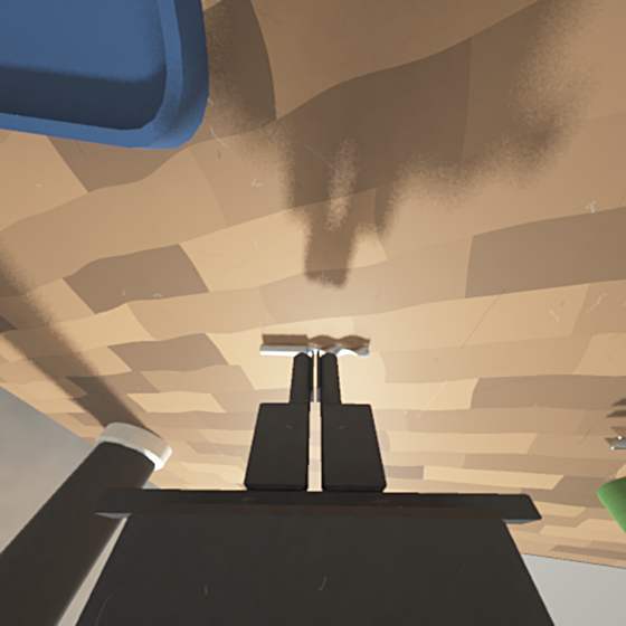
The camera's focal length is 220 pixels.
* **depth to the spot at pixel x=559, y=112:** 7.1 cm
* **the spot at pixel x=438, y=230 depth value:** 9.6 cm
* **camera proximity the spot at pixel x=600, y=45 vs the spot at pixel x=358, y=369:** The spot at pixel x=600, y=45
